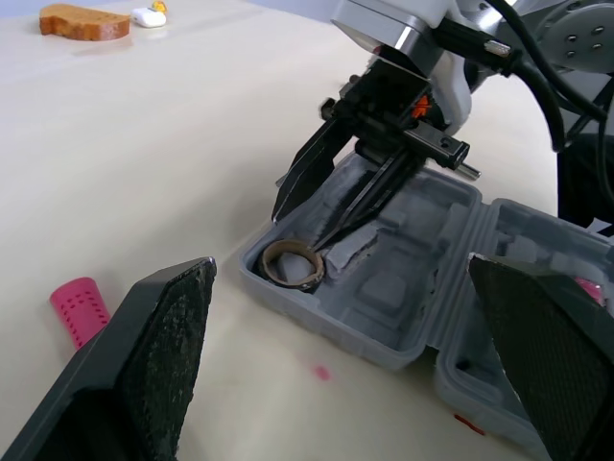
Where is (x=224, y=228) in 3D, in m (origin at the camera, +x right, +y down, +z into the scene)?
(-0.059, -0.001, 0.267)

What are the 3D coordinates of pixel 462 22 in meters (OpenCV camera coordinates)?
(0.062, -0.083, 0.151)

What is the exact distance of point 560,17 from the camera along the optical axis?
0.706 ft

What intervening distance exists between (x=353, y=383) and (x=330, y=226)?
0.273ft

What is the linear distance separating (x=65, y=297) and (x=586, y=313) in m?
0.223

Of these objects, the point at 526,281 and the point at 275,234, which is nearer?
the point at 526,281

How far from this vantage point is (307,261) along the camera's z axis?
0.240m

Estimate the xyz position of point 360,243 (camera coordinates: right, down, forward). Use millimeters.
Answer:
(35, 9, 257)

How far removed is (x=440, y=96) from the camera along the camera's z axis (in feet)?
0.628

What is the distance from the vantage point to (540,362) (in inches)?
2.83

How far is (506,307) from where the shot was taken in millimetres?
85

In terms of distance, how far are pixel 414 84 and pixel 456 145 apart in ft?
0.117

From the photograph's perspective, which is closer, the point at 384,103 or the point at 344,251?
the point at 384,103

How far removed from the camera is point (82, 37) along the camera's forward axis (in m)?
0.516

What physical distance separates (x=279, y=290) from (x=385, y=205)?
7.5 centimetres

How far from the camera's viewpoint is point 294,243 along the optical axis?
0.244m

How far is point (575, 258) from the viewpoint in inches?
10.81

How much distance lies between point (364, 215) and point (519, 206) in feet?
0.562

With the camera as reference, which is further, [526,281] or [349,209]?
[349,209]

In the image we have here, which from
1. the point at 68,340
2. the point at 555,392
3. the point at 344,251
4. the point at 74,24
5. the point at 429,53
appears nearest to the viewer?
the point at 555,392

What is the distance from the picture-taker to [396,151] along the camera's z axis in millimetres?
195

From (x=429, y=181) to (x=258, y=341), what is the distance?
0.675ft

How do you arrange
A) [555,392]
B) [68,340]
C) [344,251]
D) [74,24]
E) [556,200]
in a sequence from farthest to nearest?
1. [74,24]
2. [556,200]
3. [344,251]
4. [68,340]
5. [555,392]
